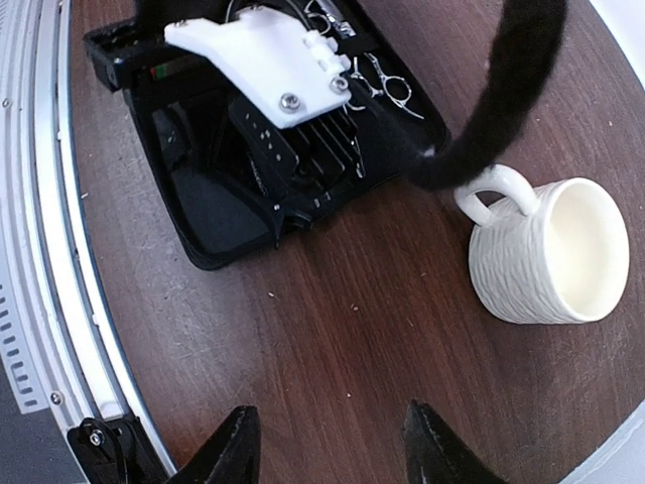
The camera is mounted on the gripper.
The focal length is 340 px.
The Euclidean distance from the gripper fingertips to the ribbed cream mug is 0.147 m.
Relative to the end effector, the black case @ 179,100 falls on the left.
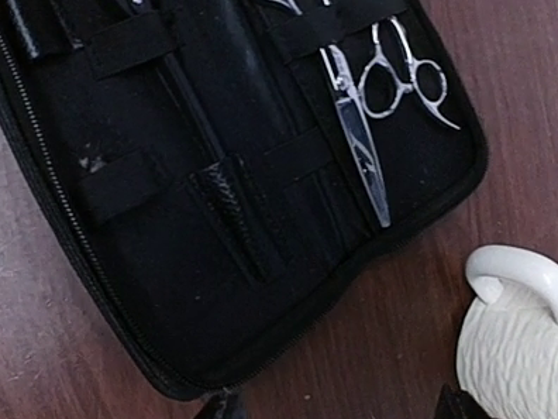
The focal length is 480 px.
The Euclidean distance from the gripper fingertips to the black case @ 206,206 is 0.114 m.
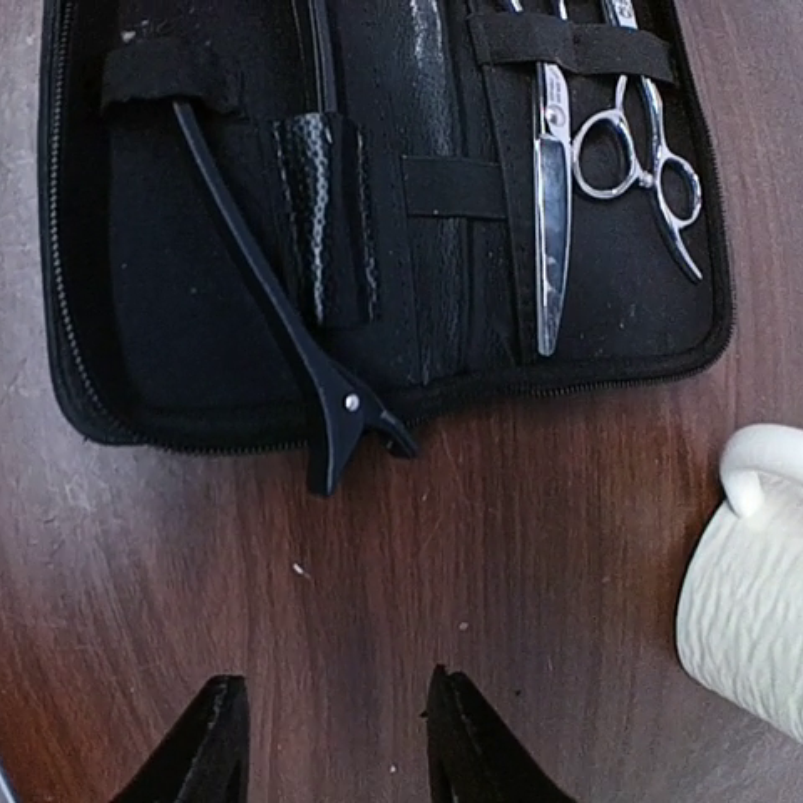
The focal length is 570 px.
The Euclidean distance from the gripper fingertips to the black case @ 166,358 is 0.082 m.
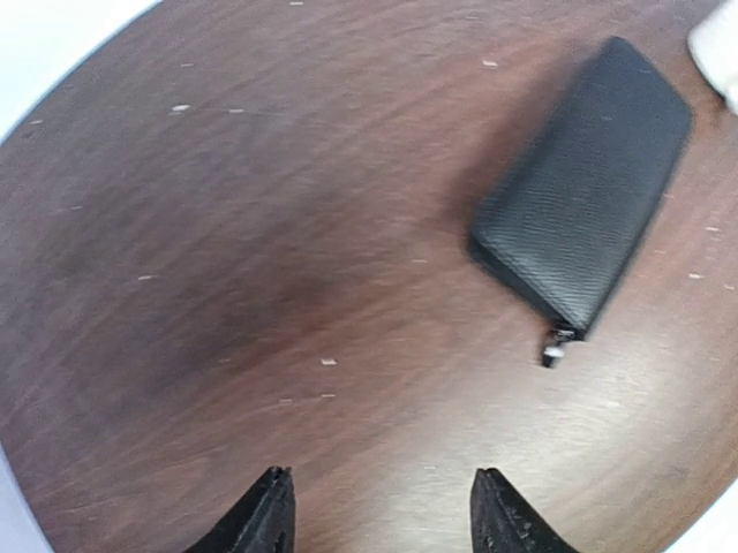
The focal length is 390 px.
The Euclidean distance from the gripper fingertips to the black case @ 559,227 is 0.180 m.
